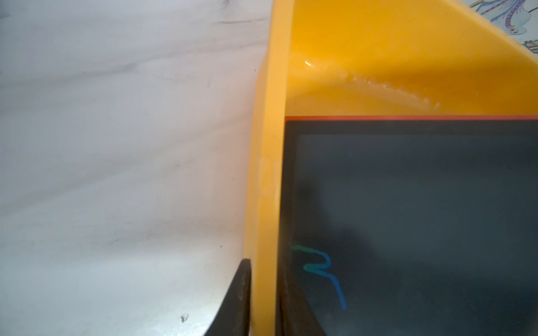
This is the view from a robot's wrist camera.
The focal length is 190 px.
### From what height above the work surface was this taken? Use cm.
13.2 cm

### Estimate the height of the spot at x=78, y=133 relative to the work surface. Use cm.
0.0 cm

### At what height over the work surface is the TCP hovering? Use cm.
4.0 cm

